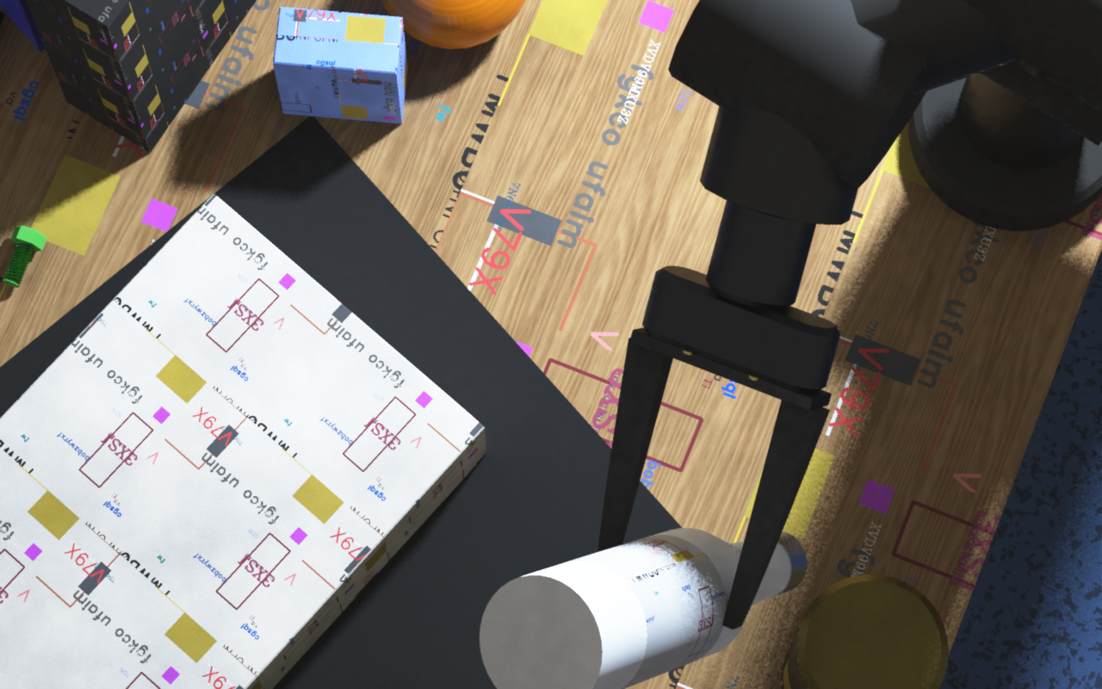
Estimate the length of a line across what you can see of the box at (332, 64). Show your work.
Actual size ≈ 7.2 cm
Edge pixels: (273, 59), (407, 71)
Apparent size = sqrt((407 - 273)^2 + (71 - 59)^2) = 135 px
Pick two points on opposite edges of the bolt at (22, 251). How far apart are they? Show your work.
Actual size ≈ 3.2 cm
Edge pixels: (9, 285), (32, 229)
Apparent size = sqrt((32 - 9)^2 + (285 - 229)^2) = 61 px
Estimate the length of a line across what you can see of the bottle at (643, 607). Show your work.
Actual size ≈ 5.8 cm
Edge pixels: (624, 544), (664, 672)
Apparent size = sqrt((664 - 624)^2 + (672 - 544)^2) = 134 px
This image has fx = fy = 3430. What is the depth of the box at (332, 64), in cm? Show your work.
Depth = focal length * actual size / apparent size = 3430 * 7.2 / 135 = 182.9 cm
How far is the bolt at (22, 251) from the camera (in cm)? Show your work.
Depth = focal length * actual size / apparent size = 3430 * 3.2 / 61 = 179.9 cm
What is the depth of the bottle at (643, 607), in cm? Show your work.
Depth = focal length * actual size / apparent size = 3430 * 5.8 / 134 = 148.5 cm
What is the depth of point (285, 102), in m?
1.826
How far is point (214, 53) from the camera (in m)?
1.844
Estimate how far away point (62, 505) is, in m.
1.726
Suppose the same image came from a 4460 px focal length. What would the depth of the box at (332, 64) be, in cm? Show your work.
Depth = focal length * actual size / apparent size = 4460 * 7.2 / 135 = 237.9 cm
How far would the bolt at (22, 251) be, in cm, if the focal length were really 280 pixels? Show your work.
Depth = focal length * actual size / apparent size = 280 * 3.2 / 61 = 14.7 cm
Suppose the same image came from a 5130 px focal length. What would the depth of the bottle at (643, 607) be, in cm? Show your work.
Depth = focal length * actual size / apparent size = 5130 * 5.8 / 134 = 222.0 cm
